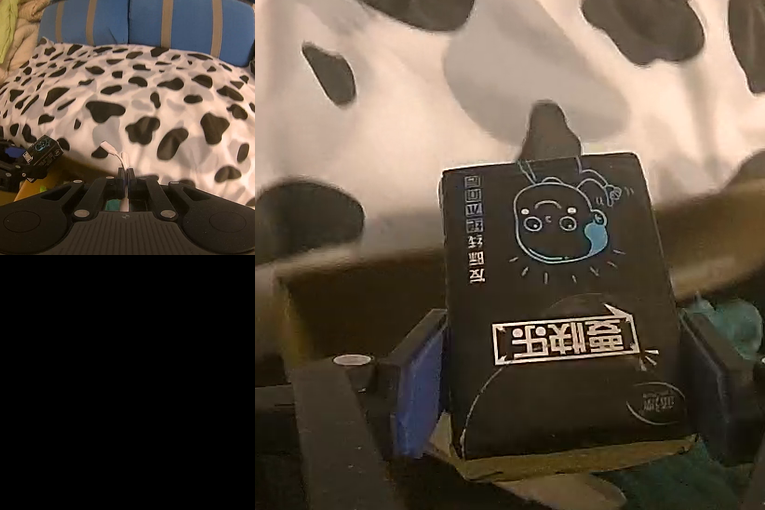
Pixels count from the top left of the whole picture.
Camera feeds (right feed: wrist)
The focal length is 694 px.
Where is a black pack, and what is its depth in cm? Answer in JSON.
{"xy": [561, 303], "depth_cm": 13.6}
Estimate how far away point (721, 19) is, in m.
0.335
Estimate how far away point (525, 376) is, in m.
0.127
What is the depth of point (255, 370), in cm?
26.1
